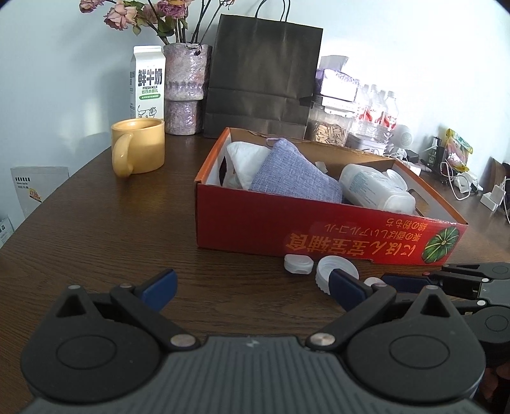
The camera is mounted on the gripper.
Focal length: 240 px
**Suppose the camera faces due south. Is the small cap at (296,263) on the west or east side of the yellow mug?**
west

**If the length of the yellow mug is found by multiplying the length of the small cap at (296,263) by some factor, would a factor smaller than 1 be wrong?**
yes

**If a list named the small cap at (296,263) as the bulky one and the yellow mug as the compact one, would the list contain an error?**
yes

**Sweeping a ruler's edge bottom-to-top across the picture, which object does it meet first, the yellow mug or the small cap at (296,263)?**
the small cap

**Dragging the yellow mug to the right in the image: away from the centre or toward the centre?**
toward the centre

**If rows were numbered upward starting from the bottom edge, which of the small cap at (296,263) or the yellow mug would be in a lower-numbered row?**
the small cap

